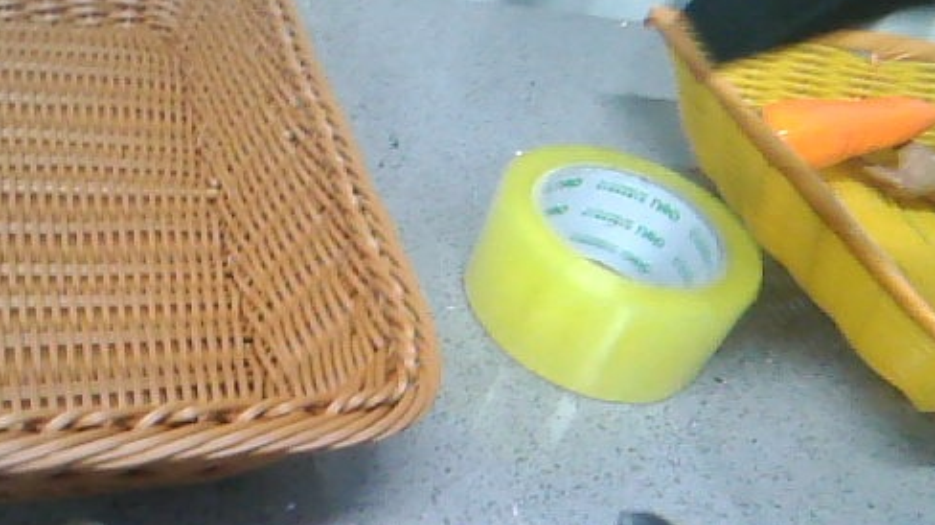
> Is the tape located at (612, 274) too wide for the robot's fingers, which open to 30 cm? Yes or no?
No
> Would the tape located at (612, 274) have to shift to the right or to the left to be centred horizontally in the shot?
Left
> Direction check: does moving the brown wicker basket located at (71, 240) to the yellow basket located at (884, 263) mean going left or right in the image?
Right
